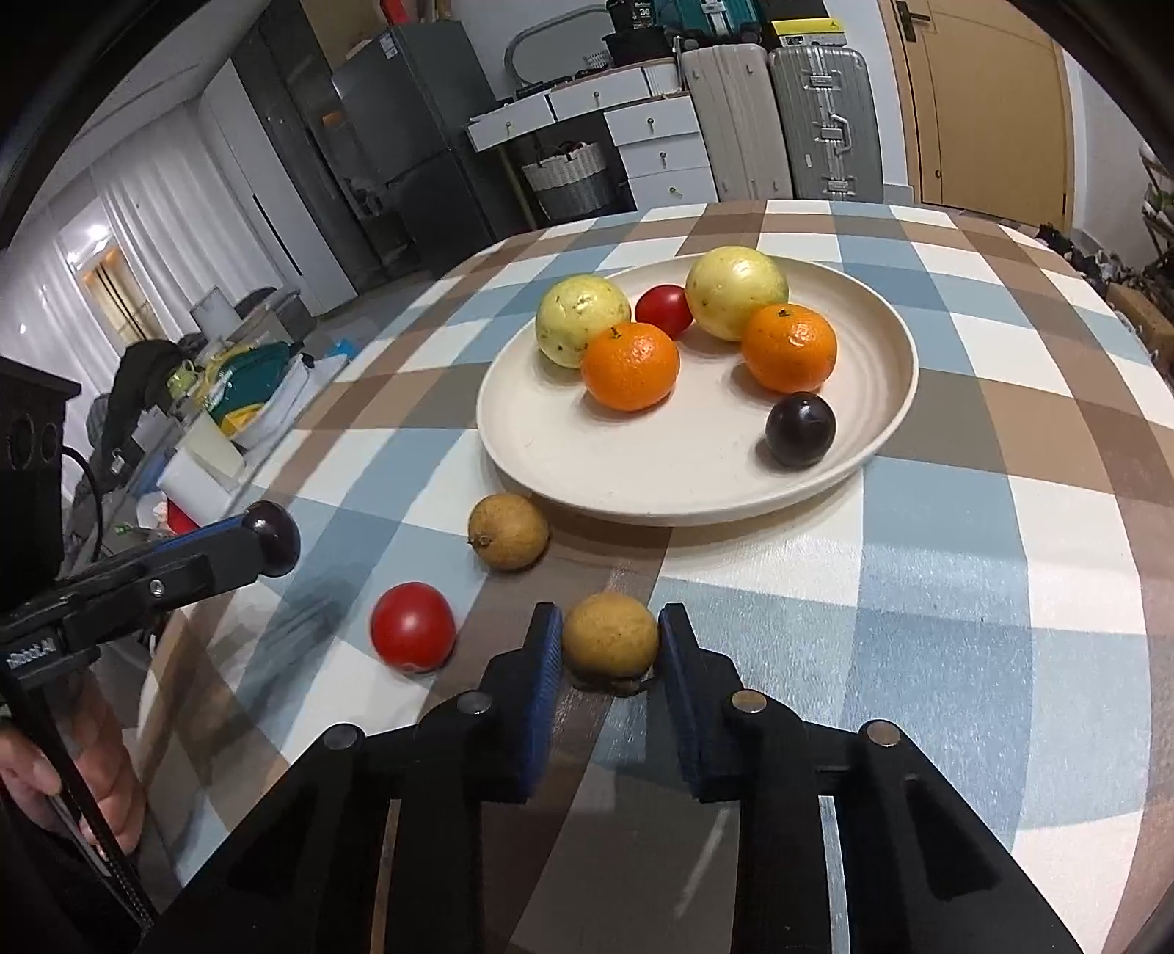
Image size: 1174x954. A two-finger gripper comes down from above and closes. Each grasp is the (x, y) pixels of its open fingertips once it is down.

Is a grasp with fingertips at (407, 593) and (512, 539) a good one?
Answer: No

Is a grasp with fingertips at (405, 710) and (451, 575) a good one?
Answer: Yes

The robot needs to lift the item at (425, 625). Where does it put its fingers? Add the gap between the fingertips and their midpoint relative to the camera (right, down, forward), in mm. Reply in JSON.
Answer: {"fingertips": [[390, 701], [467, 580]], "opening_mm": 55, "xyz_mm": [-66, 48, 150]}

